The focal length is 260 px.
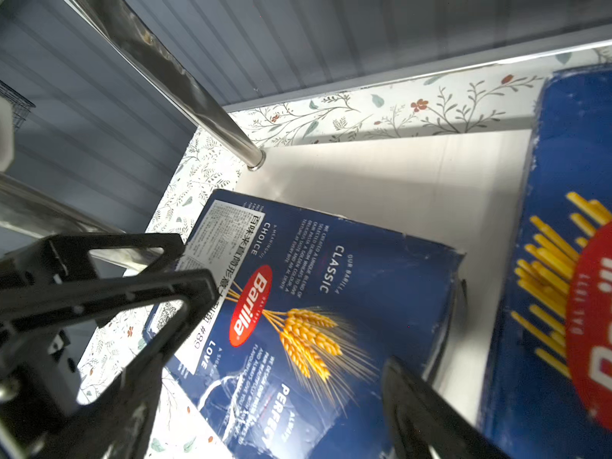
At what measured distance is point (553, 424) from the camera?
11.9cm

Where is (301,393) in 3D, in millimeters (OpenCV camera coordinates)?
(-3, 79, 135)

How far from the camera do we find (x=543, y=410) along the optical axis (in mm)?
122

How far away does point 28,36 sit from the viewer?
375mm

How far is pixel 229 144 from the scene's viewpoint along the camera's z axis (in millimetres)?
298

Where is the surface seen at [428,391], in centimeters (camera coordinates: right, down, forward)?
(3.4, 4.3, 7.9)

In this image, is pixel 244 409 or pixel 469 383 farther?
pixel 469 383

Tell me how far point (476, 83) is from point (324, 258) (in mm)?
287

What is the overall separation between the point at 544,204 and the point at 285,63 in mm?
433

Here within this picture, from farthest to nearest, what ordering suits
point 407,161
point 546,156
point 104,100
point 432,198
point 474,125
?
point 104,100, point 474,125, point 407,161, point 432,198, point 546,156

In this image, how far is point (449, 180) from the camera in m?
0.21

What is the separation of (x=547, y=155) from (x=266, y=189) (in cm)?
23.4

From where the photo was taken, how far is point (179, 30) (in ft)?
1.50

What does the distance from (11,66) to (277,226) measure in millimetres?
571

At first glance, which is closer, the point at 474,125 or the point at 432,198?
the point at 432,198

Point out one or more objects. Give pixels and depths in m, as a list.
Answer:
- narrow box [573, 199]: 0.145 m
- wide pasta box [354, 278]: 0.146 m

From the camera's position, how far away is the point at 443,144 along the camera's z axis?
229 mm

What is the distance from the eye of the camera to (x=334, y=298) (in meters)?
0.15
